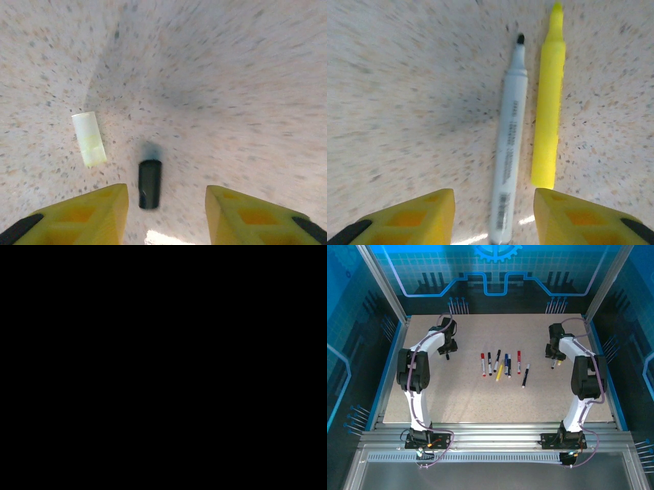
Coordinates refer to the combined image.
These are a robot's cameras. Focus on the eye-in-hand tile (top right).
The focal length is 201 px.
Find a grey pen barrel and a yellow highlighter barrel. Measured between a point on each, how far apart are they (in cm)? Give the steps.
Grey pen barrel: at (508, 158), depth ~ 12.4 cm
Yellow highlighter barrel: at (549, 112), depth ~ 12.0 cm
Gap across the image ~ 3.7 cm
Depth gap = 12.4 - 12.0 = 0.4 cm
Total distance = sqrt(gap across the image**2 + depth gap**2) = sqrt(3.7**2 + 0.4**2) = 3.7 cm
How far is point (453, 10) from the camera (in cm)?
12.7
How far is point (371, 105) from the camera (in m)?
0.127
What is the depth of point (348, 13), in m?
0.121
